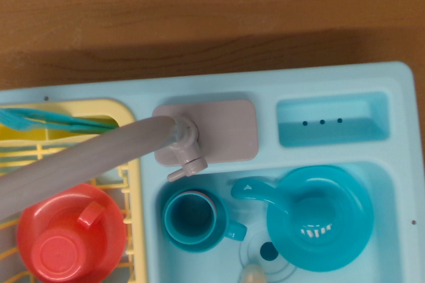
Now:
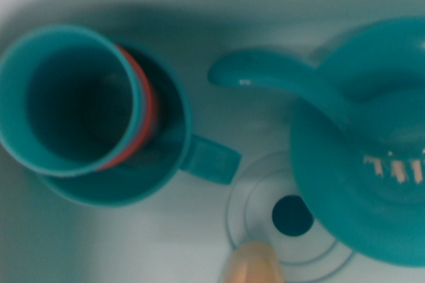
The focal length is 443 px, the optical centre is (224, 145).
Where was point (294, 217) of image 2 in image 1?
[269, 252]
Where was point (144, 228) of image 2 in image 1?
[202, 260]
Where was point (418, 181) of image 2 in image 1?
[317, 236]
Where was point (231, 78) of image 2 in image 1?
[241, 195]
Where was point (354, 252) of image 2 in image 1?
[296, 267]
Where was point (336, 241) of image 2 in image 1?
[288, 262]
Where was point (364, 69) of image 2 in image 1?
[296, 187]
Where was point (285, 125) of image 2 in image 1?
[264, 211]
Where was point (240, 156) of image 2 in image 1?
[246, 227]
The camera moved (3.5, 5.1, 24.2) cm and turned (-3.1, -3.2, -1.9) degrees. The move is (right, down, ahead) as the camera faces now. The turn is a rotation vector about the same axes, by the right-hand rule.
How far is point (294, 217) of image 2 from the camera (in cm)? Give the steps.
Match in image 1: (269, 252)
Lens distortion: small
Corrected for the turn = (269, 252) rotated by (3.1, 3.2, 1.9) degrees = (290, 229)
Parallax in y = 229 − 217 = 12 px
Pixels from centre = 229 − 145 = 84 px
Depth = (focal length × move down − pixels from centre × move ahead) / parallax = (443 × 5.1 − 84 × 24.2) / 12 = (2259.3 − 2032.8) / 12 = 226.5 / 12 = 18.9 cm
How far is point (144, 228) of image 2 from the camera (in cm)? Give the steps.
Match in image 1: (202, 260)
Lens distortion: small
Corrected for the turn = (202, 260) rotated by (3.1, 3.2, 1.9) degrees = (224, 234)
Parallax in x = 224 − 144 = 80 px
Pixels from centre = 224 − 224 = 0 px
Depth = (focal length × move right − pixels from centre × move ahead) / parallax = (443 × 3.5 − 0 × 24.2) / 80 = (1550.5 − 0) / 80 = 1550.5 / 80 = 19.4 cm
